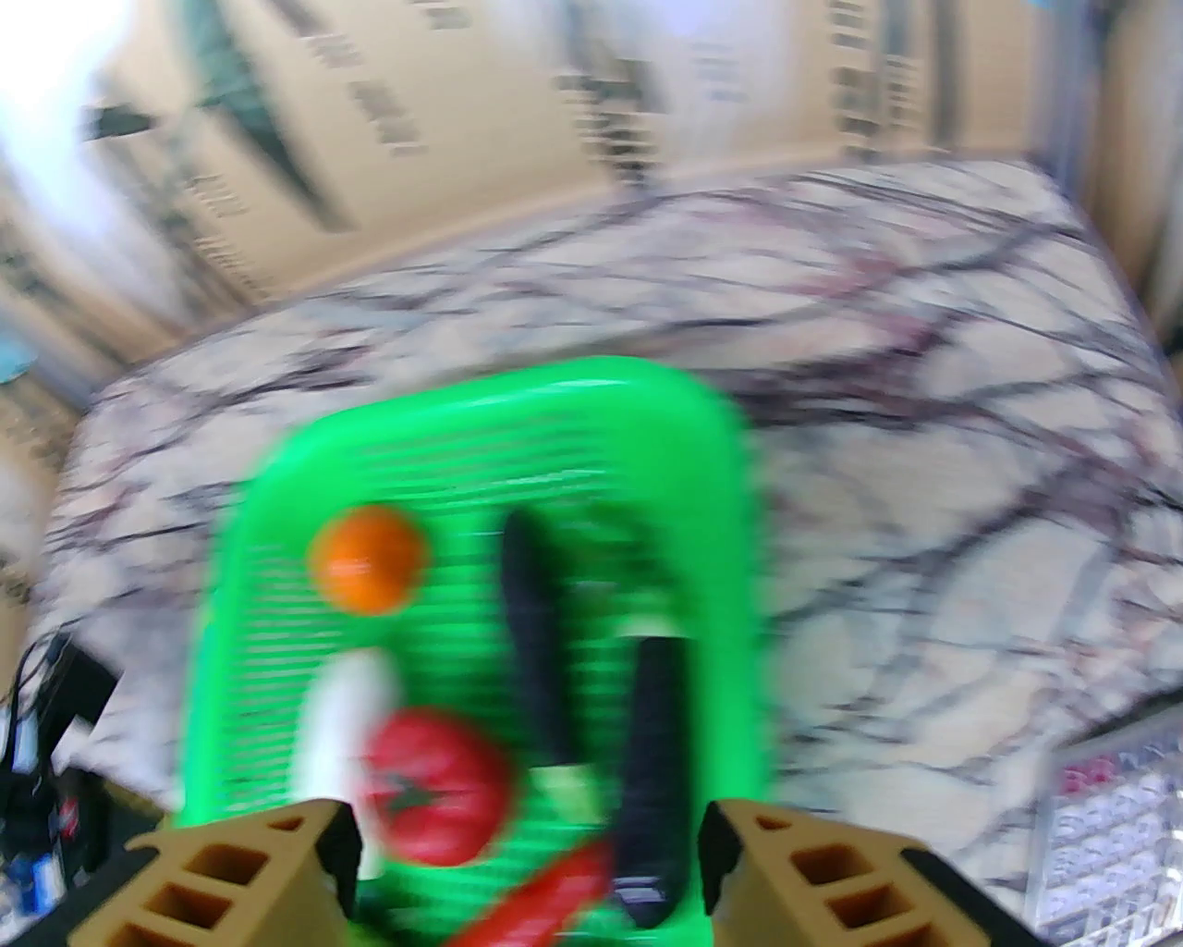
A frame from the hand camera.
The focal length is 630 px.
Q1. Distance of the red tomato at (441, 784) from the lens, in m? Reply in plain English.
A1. In camera coordinates, the red tomato at (441, 784) has a depth of 0.239m.

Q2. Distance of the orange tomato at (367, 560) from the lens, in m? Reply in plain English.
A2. In camera coordinates, the orange tomato at (367, 560) has a depth of 0.327m.

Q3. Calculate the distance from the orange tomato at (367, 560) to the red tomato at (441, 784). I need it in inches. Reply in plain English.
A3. The segment joining the orange tomato at (367, 560) and the red tomato at (441, 784) has a length of 5.2in.

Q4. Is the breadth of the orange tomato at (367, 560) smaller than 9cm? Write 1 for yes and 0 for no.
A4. 1

